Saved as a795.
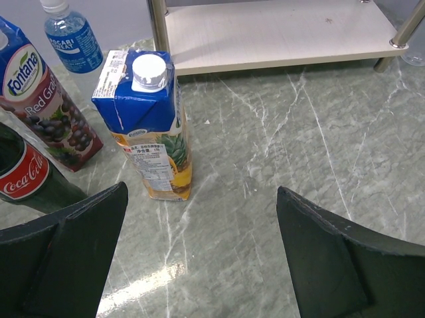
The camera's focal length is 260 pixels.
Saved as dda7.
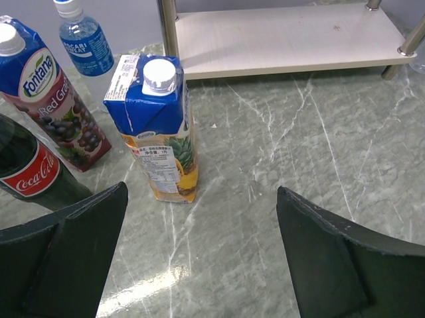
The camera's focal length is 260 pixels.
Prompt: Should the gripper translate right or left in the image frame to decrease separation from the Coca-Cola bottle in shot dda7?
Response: left

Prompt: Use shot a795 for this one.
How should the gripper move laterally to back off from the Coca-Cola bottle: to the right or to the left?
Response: right

